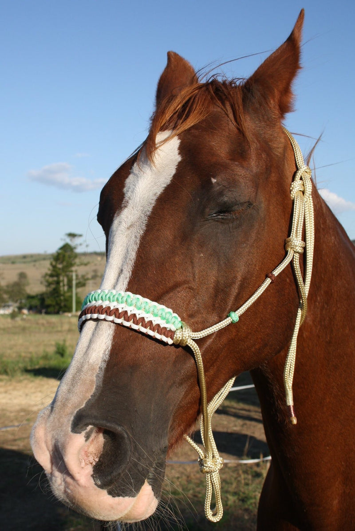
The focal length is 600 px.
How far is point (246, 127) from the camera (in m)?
0.944
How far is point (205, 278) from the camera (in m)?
0.866
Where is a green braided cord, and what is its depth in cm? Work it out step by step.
Location: (134, 303)
Opposite edges: (89, 293), (180, 319)
Apparent size = √((180 − 89)² + (319 − 293)²) = 95 px
Real size ≈ 13.0 cm
Distance = focal length × real size / apparent size = 600 × 13.0 / 95 = 82.1 cm
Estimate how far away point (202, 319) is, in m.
0.867
